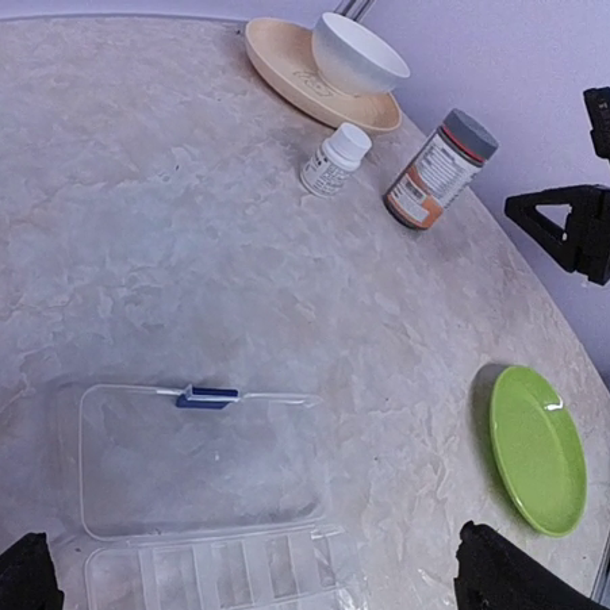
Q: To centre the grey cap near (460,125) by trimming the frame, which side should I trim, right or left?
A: Left
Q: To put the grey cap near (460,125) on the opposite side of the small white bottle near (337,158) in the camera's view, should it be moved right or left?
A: Left
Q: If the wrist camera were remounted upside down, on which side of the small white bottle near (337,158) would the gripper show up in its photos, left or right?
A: Right
